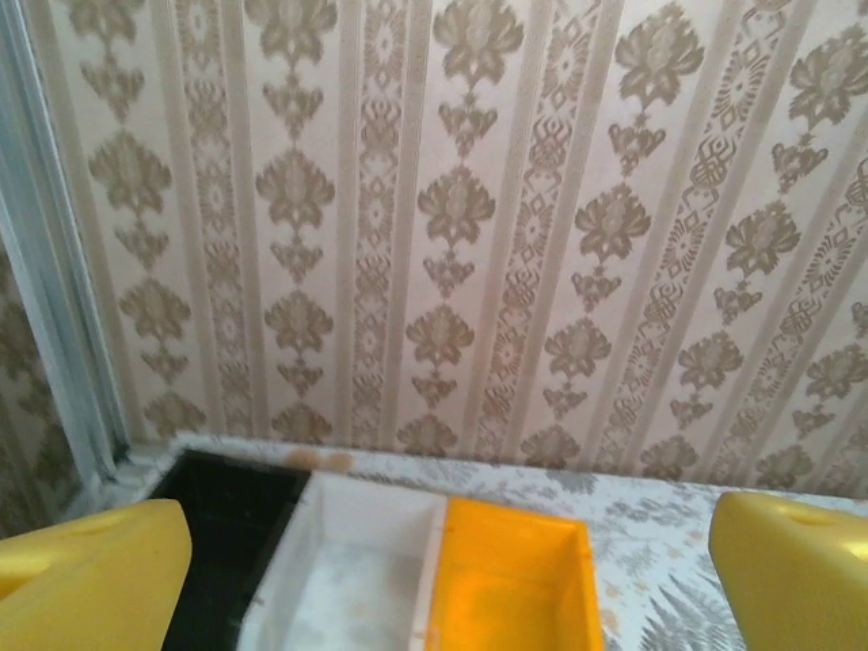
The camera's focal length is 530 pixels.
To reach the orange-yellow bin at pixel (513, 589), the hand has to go right.
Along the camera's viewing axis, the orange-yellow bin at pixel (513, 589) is 19 inches out.
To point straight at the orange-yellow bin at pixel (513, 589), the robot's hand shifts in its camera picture down.
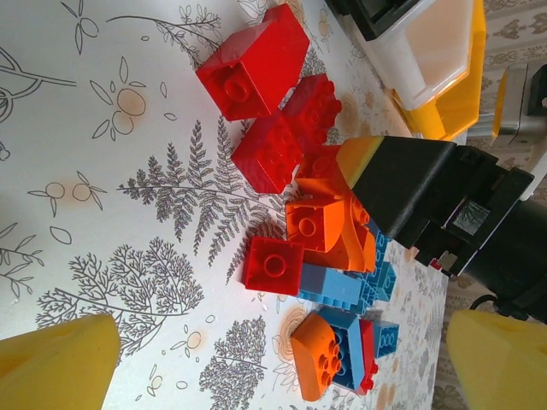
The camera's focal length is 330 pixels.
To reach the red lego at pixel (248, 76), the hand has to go left.
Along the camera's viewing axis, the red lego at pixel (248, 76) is 6 inches out.
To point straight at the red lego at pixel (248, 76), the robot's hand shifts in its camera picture up.
